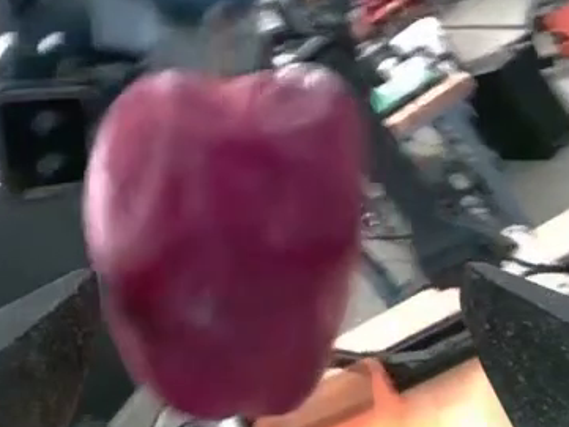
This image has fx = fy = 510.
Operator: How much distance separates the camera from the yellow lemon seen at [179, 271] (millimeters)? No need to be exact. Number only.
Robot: No yellow lemon in view.
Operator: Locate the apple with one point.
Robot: [227, 248]
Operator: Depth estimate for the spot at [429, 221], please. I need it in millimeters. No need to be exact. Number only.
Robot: 604
